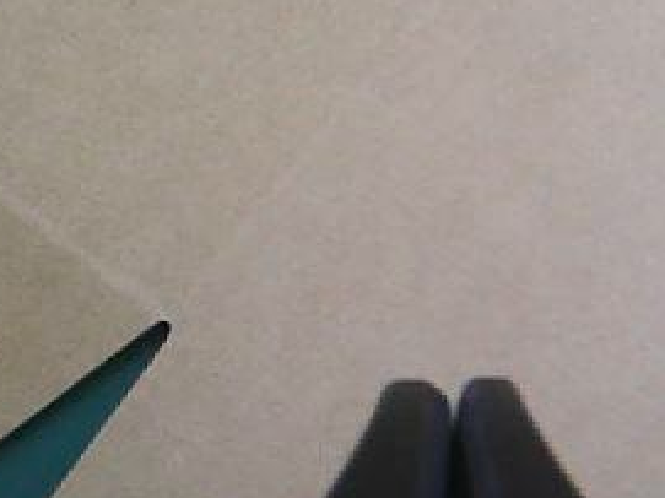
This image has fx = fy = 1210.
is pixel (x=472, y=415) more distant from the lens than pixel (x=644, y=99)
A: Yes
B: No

B

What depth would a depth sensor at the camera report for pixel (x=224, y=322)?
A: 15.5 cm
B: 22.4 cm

B

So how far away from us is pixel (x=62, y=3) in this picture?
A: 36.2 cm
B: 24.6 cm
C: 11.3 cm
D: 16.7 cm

B

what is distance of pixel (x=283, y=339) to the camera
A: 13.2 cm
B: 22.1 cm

B

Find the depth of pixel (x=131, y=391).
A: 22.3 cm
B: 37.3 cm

A

